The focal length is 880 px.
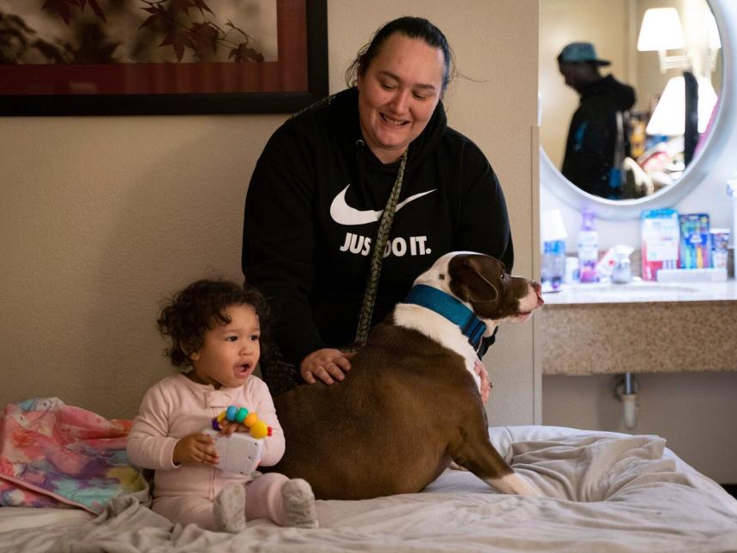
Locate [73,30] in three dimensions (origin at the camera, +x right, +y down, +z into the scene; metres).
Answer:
(-0.90, -0.75, 2.66)

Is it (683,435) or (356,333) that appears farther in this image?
(683,435)

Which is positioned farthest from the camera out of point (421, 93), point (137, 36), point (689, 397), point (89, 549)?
point (689, 397)

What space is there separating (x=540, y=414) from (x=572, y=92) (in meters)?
1.28

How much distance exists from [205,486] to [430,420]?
1.63 feet

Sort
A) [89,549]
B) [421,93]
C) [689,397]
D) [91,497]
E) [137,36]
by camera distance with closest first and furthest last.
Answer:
1. [89,549]
2. [91,497]
3. [421,93]
4. [137,36]
5. [689,397]

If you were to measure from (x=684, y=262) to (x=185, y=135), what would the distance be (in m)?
1.92

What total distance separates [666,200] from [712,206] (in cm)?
19

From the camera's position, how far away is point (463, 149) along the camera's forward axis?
7.90 feet

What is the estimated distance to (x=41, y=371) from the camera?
2786 millimetres

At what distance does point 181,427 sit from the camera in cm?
174

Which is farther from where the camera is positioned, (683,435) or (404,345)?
(683,435)

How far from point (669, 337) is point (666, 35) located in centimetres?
125

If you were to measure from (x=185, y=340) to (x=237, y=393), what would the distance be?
151mm

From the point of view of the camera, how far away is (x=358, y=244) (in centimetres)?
232

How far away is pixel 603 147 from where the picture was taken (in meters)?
3.39

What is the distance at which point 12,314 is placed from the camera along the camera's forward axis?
109 inches

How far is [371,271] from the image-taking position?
2.31 meters

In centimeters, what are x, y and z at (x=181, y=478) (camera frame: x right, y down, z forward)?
(-37, 40, 173)

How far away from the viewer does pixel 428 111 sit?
2.25 metres

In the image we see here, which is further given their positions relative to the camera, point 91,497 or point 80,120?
point 80,120

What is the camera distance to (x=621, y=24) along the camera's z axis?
3.35m

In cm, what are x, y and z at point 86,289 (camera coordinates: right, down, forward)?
(-89, 4, 278)
